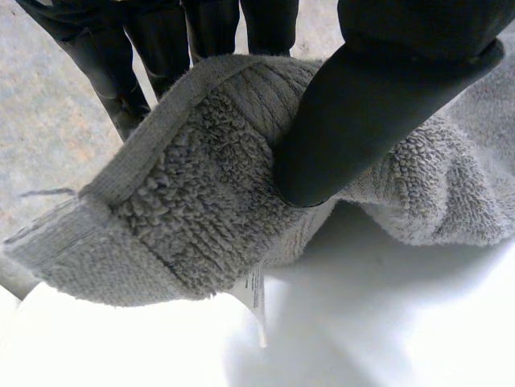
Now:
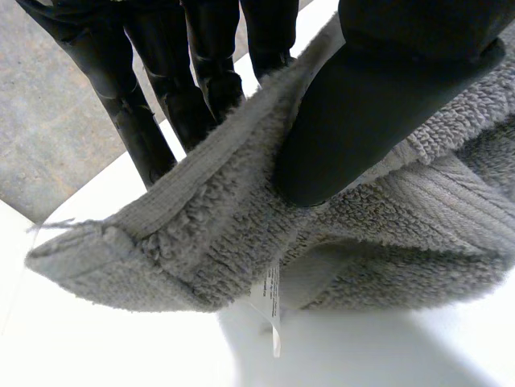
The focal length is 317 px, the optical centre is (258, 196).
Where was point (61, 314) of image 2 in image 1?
out of view
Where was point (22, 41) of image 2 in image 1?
[27, 120]
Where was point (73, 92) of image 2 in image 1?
[72, 166]
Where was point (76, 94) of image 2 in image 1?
[74, 168]
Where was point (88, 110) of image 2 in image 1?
[84, 183]
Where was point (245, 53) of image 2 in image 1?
hidden
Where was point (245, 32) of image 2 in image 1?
hidden
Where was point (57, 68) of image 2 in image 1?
[58, 144]
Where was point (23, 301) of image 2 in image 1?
out of view
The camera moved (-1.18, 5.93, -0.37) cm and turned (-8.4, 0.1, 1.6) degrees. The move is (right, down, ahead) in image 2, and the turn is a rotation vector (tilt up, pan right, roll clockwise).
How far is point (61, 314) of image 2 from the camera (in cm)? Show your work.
In image 1: out of view, so can't triangulate
Estimated depth ≈ 31.7 cm
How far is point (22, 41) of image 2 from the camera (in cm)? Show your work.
In image 1: (27, 120)
Lens distortion: small
Without the rotation = (27, 120) rotated by (8.4, -0.1, -1.6) degrees = (13, 76)
Shift in y = 76 − 41 = 35 px
Pixels from centre = 76 − 196 = -120 px
Depth = (focal length × move down − pixels from centre × move ahead) / shift = (317 × 5.93 − (-120) × (-0.37)) / 35 = (1879.81 − 44.4) / 35 = 1835.41 / 35 = 52.4 cm
